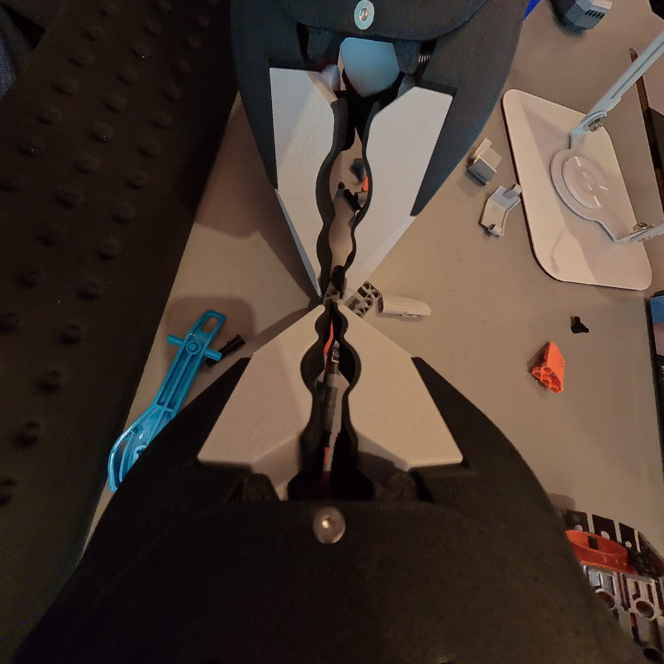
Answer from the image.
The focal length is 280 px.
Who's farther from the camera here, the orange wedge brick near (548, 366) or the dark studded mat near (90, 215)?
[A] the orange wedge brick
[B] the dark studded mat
A
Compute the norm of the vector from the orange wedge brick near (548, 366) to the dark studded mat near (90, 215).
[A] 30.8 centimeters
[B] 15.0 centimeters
A
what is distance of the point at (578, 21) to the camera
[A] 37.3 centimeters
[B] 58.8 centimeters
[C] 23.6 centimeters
A
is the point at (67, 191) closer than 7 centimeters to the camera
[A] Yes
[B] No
B
